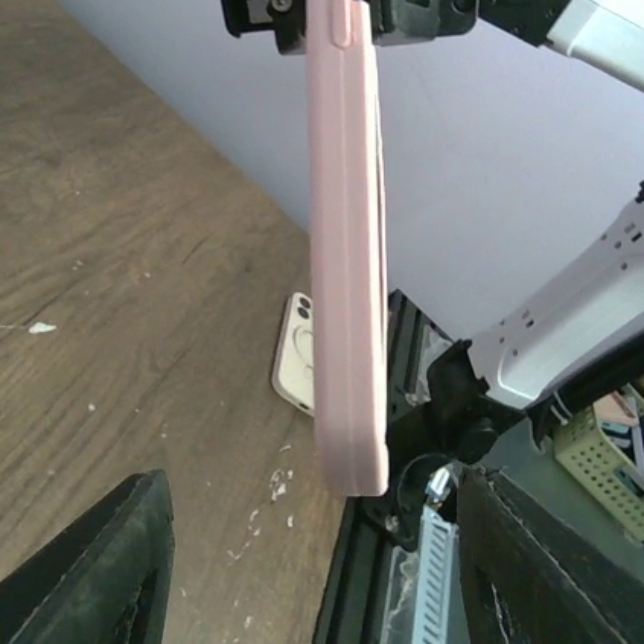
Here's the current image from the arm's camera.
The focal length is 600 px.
[request] How far is the pink case near column 343, row 78 from my fingertips (cm)? Return JSON.
[reply] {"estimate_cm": 7.4}
